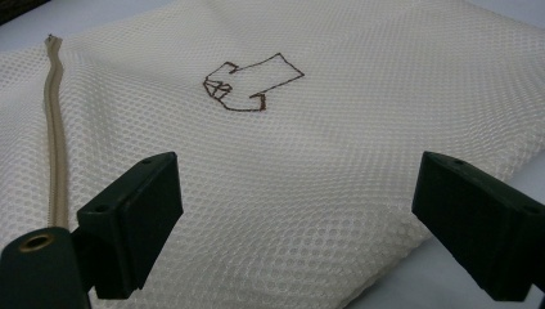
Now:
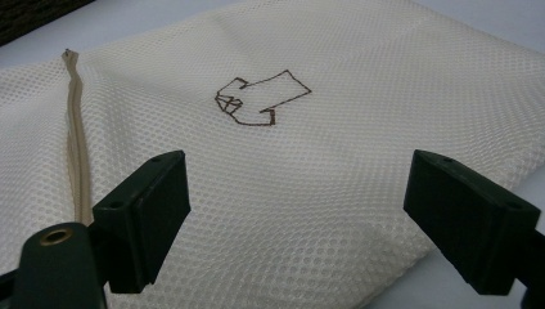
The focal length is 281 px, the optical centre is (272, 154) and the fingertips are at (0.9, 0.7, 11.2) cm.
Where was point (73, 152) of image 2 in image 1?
[50, 141]
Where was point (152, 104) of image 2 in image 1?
[136, 90]
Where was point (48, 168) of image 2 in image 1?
[27, 158]
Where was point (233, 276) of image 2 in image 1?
[215, 268]
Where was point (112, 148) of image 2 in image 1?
[91, 136]
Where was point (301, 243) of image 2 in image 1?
[288, 234]
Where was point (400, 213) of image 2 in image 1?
[393, 200]
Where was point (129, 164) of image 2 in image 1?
[110, 153]
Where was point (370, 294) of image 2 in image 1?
[361, 286]
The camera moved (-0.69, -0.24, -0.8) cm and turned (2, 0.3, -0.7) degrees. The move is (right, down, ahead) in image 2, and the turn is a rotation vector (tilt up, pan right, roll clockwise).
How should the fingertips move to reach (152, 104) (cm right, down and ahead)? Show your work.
In image 1: (136, 90)
Lens distortion: small
Corrected for the turn = (136, 90) rotated by (-2, -0.3, 0.7) degrees = (136, 98)
Disparity in x = 136 - 152 = -16 px
Pixels from centre = 136 - 272 = -136 px
Depth = (focal length × move right - pixels from centre × move ahead) / disparity = (281 × (-0.69) - (-136) × (-0.8)) / (-16) = (-193.89 - 108.8) / (-16) = -302.69 / (-16) = 18.9 cm
Right of the camera = (x - centre x) × depth / focal length = (152 - 272) × 18.9 / 281 = -8.1 cm
Down from the camera = (y - centre y) × depth / focal length = (104 - 154) × 18.9 / 281 = -3.4 cm
From the fingertips = (right, down, depth) - fingertips = (-8.1, -3.4, 18.9) - (0.9, 0.7, 11.2) = (-9.0, -4.1, 7.7) cm
Between the fingers? no
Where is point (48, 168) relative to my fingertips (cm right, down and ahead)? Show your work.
In image 1: (27, 158)
Lens distortion: small
Corrected for the turn = (27, 158) rotated by (-2, -0.3, 0.7) degrees = (24, 165)
Disparity in x = 24 - 48 = -24 px
Pixels from centre = 24 - 272 = -248 px
Depth = (focal length × move right - pixels from centre × move ahead) / disparity = (281 × (-0.69) - (-248) × (-0.8)) / (-24) = (-193.89 - 198.4) / (-24) = -392.29 / (-24) = 16.3 cm
Right of the camera ≈ -13.2 cm
Down from the camera ≈ 0.8 cm
From the fingertips = (right, down, depth) - fingertips = (-13.2, 0.8, 16.3) - (0.9, 0.7, 11.2) = (-14.1, 0.1, 5.1) cm
Between the fingers? no
